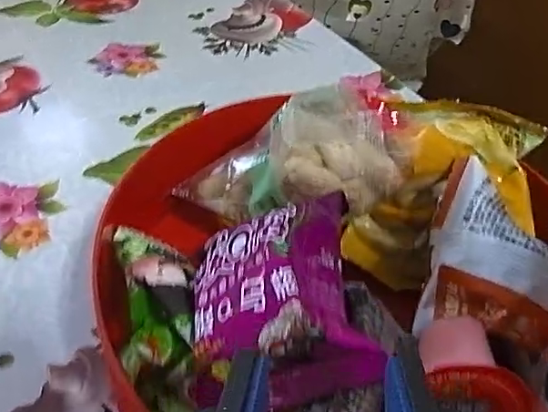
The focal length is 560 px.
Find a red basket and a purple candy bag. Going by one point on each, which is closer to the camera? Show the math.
Red basket: pixel (140, 203), depth: about 19.6 cm
Purple candy bag: pixel (267, 286), depth: about 13.6 cm
Comparison: 13.6 < 19.6
Answer: purple candy bag
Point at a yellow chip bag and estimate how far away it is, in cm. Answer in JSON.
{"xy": [433, 134], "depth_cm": 21.0}
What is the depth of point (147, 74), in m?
0.327
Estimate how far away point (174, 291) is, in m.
0.159
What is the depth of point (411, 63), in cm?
88.7
